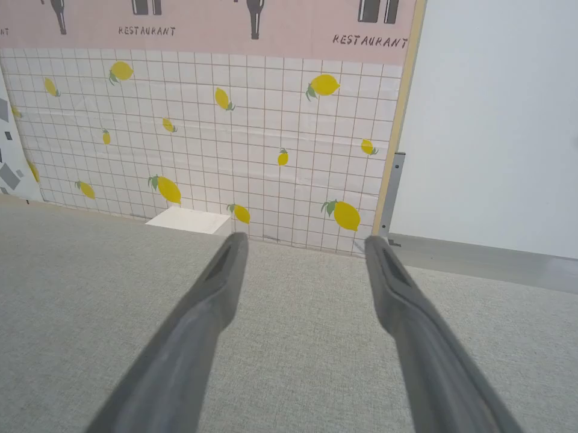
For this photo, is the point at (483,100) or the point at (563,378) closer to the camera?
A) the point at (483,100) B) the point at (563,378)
B)
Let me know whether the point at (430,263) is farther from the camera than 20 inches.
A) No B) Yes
B)
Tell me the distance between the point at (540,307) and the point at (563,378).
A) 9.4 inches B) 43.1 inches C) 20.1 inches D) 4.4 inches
D)
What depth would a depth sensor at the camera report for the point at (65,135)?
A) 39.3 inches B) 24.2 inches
A)
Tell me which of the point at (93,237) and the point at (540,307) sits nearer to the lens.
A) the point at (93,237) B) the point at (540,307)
B)
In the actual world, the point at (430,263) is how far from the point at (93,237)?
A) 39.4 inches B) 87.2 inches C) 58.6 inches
A)
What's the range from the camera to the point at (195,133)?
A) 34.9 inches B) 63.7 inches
A)
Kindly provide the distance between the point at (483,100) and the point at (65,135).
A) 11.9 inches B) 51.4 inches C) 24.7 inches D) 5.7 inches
B)
